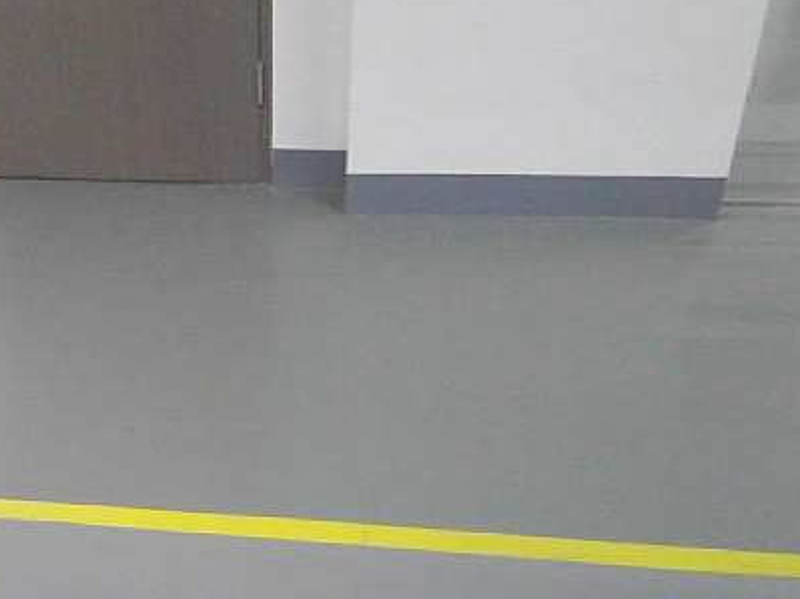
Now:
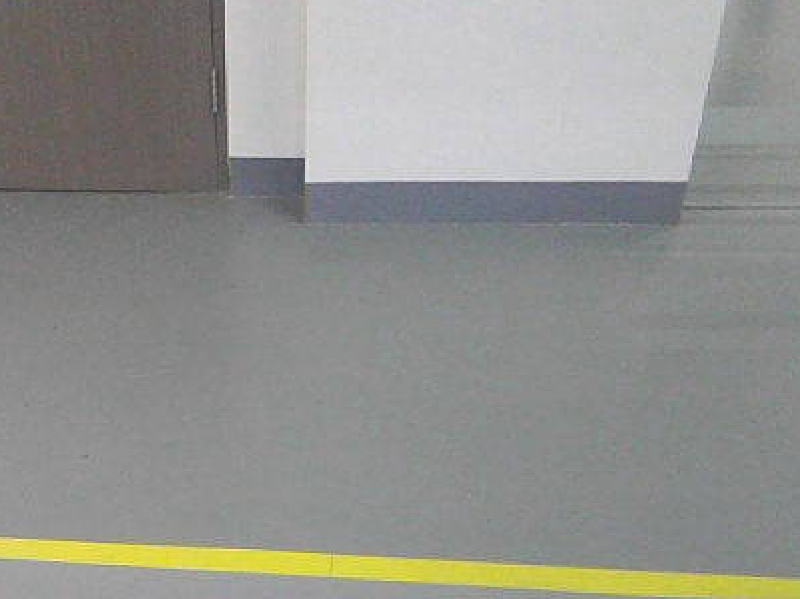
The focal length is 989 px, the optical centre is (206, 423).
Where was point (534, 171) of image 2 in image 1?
[575, 165]
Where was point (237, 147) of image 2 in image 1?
[281, 138]
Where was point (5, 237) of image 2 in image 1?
[53, 223]
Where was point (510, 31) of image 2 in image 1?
[553, 25]
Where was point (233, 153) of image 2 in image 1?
[277, 144]
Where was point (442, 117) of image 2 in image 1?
[484, 110]
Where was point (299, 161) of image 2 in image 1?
[342, 153]
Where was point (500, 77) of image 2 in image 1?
[542, 71]
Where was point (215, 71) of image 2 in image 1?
[261, 64]
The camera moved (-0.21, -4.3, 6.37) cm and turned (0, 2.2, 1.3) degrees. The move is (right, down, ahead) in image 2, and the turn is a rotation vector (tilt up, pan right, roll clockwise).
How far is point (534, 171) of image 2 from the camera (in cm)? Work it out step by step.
Match in image 1: (575, 165)
Lens distortion: small
Corrected for the turn = (575, 165) rotated by (0, -2.2, -1.3) degrees = (527, 161)
Shift in y = 161 − 171 = -10 px
Pixels from centre = 161 − 423 = -262 px
Depth = (focal length × move down − pixels from centre × move ahead) ÷ shift = (989 × (-4.3) − (-262) × 6.37) ÷ (-10) = (-4252.7 − (-1668.94)) ÷ (-10) = -2583.76 ÷ (-10) = 258.4 cm
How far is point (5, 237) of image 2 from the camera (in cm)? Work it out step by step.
Match in image 1: (53, 223)
Lens distortion: small
Corrected for the turn = (53, 223) rotated by (0, -2.2, -1.3) degrees = (9, 226)
Shift in y = 226 − 237 = -11 px
Pixels from centre = 226 − 423 = -197 px
Depth = (focal length × move down − pixels from centre × move ahead) ÷ shift = (989 × (-4.3) − (-197) × 6.37) ÷ (-11) = (-4252.7 − (-1254.89)) ÷ (-11) = -2997.81 ÷ (-11) = 272.5 cm
